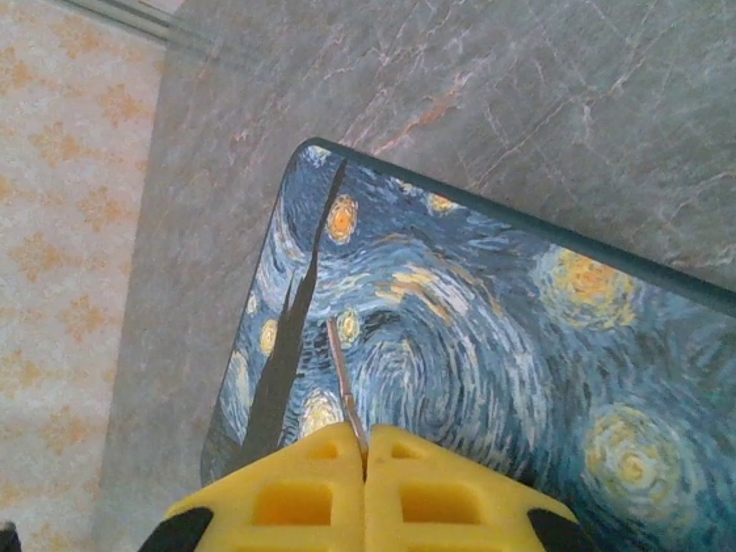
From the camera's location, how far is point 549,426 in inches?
3.34

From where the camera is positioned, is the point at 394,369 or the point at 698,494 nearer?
the point at 698,494

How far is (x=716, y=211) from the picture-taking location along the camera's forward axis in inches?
5.13

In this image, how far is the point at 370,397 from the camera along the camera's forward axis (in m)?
0.117

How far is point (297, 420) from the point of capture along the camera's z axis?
0.139 meters

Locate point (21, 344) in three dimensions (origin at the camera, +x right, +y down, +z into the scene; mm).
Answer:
(-420, 83, 620)

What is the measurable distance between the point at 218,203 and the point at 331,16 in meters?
0.177

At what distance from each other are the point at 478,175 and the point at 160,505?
1.270ft

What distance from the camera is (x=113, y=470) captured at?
1.844 feet

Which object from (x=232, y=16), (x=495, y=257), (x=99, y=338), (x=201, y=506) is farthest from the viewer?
(x=99, y=338)

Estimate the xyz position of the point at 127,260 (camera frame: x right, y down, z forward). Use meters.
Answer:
(-0.323, -0.021, 0.688)

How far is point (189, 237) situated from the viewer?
45.9 cm

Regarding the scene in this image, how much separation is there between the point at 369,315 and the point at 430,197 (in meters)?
0.031

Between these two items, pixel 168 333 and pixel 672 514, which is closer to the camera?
pixel 672 514

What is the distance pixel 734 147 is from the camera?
0.422 feet

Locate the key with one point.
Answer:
[343, 383]

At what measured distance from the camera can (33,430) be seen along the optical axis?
0.630m

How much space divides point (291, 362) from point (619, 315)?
90 mm
